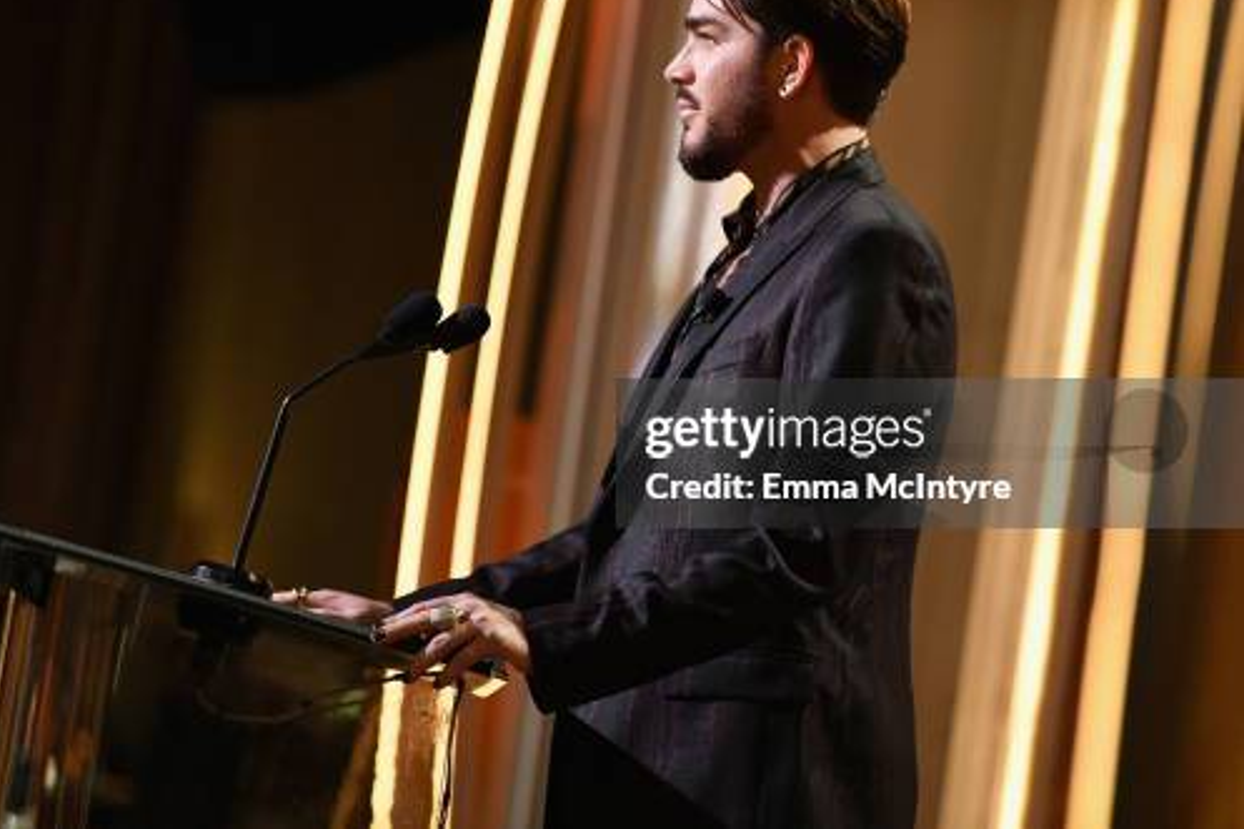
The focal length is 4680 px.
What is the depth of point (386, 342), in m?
4.250
